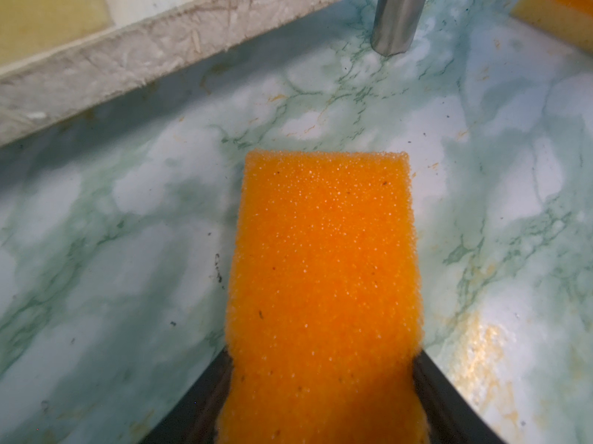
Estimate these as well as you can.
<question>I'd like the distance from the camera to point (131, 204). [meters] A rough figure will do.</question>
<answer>roughly 0.13 meters</answer>
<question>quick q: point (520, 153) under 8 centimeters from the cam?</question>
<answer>no</answer>
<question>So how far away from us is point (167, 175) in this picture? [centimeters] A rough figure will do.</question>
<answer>roughly 13 centimeters</answer>
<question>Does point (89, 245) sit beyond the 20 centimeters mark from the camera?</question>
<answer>no</answer>
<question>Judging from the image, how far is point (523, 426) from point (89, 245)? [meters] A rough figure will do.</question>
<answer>roughly 0.19 meters</answer>
